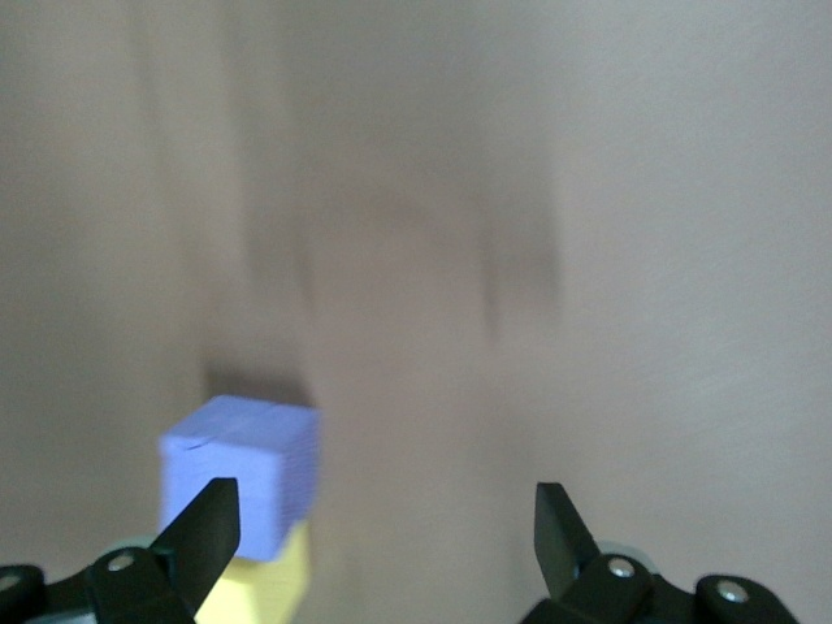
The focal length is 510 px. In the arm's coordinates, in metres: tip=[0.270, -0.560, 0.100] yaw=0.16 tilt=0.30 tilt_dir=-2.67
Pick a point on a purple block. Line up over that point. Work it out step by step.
Purple block: pixel (261, 442)
Spot straight below the gripper: (458, 399)
Error right in the image ≈ -0.087 m
Error up in the image ≈ -0.012 m
Image right, in the arm's axes = (cos(yaw), sin(yaw)) = (cos(0.16), sin(0.16)) = (0.987, 0.159)
Image up, in the arm's axes = (-sin(yaw), cos(yaw)) = (-0.159, 0.987)
Move = error right · image right + error up · image up = -0.087 · (0.987, 0.159) + (-0.012) · (-0.159, 0.987) = (-0.084, -0.026) m
New position = tip + move = (0.270, -0.560) + (-0.084, -0.026) = (0.186, -0.586) m
Distance to move = √((-0.084)² + (-0.026)²) = 0.088 m
Lined up to begin with (within 0.02 m)? 0.088 ≥ 0.02, so no
